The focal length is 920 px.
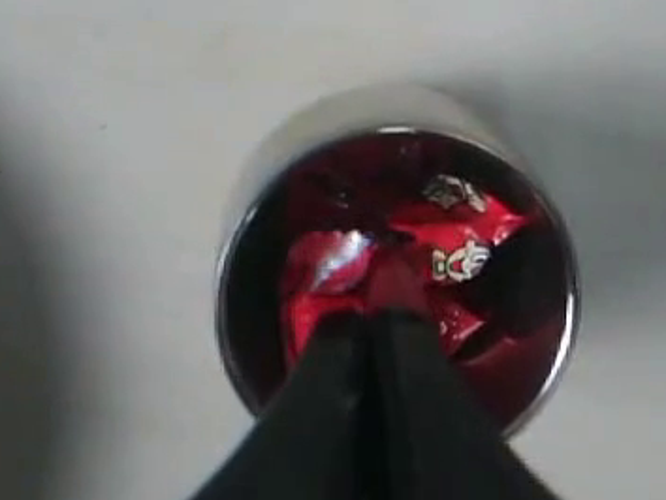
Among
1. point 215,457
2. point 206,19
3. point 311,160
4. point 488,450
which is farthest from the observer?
point 215,457

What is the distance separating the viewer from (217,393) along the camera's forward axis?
0.257 m

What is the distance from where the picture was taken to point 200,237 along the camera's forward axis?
0.246 metres

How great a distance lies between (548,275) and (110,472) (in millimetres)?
142

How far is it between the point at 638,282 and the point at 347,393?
173 millimetres

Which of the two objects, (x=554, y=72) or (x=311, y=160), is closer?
(x=311, y=160)

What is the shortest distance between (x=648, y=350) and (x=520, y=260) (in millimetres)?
89

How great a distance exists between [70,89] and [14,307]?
0.059m

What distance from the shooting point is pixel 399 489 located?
83 millimetres

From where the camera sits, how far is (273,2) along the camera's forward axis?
0.757 ft

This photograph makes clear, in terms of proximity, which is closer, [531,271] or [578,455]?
[531,271]

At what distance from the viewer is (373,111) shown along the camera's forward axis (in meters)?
0.185

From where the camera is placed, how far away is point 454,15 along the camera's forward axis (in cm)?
23.1

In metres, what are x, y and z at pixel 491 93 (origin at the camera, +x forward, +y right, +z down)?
(0.236, 0.041, -0.041)

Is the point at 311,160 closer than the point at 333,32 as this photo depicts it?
Yes

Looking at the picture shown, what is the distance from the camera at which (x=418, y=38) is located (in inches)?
9.17

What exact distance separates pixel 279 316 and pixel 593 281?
0.337 feet

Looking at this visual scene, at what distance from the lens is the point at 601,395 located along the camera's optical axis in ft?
0.842

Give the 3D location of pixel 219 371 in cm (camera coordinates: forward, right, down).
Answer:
(25.5, -3.0, 3.2)

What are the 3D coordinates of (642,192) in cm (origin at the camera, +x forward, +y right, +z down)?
(24.3, 8.2, -1.5)

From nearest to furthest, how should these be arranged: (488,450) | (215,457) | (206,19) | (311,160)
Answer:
(488,450), (311,160), (206,19), (215,457)

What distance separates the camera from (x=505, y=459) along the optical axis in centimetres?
8.5

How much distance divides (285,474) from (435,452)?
1.4 centimetres
